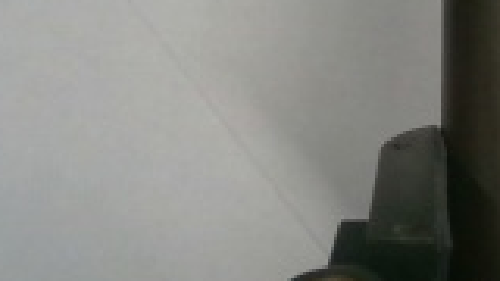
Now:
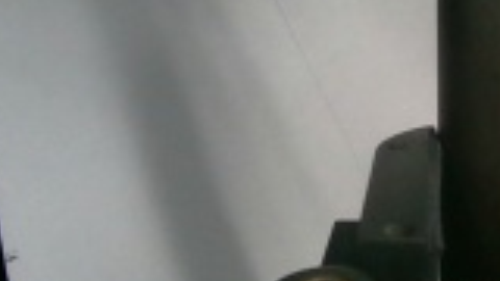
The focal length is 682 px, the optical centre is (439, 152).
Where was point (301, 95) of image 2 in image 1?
out of view
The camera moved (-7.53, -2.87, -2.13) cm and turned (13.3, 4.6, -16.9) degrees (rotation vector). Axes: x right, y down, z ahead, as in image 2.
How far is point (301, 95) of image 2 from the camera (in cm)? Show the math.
Same point in image 1: out of view, so can't triangulate
Depth by eye ~ 24.9 cm
